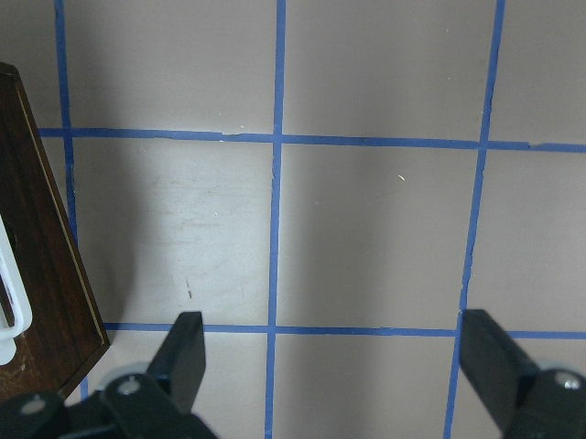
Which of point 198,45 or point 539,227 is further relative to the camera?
point 539,227

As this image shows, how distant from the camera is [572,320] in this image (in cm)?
54.5

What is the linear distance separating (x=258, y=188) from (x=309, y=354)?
22.1 centimetres

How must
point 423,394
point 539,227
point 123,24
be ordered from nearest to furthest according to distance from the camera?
point 123,24, point 539,227, point 423,394

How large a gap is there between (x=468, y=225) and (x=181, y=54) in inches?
15.12

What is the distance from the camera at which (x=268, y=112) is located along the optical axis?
482mm

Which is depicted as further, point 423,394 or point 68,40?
point 423,394

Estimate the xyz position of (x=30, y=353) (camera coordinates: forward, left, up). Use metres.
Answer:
(0.393, 0.249, -0.125)

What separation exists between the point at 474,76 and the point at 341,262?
0.856 feet

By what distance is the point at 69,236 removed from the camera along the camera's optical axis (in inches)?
19.43

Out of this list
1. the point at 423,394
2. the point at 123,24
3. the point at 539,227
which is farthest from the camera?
the point at 423,394

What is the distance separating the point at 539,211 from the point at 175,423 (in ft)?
1.753

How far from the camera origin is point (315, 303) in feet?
1.746

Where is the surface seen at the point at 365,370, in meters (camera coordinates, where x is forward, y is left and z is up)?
(0.553, -0.084, -0.198)

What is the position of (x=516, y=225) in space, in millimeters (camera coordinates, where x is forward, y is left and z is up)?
(517, -261, -9)

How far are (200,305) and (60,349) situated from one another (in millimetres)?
154

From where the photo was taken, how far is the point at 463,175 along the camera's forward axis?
0.502 meters

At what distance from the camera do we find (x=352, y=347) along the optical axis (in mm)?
546

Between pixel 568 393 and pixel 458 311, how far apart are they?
0.471 metres

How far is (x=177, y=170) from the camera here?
1.620ft

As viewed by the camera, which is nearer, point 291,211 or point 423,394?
point 291,211

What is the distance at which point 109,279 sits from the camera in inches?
20.42

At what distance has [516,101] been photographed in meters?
0.486
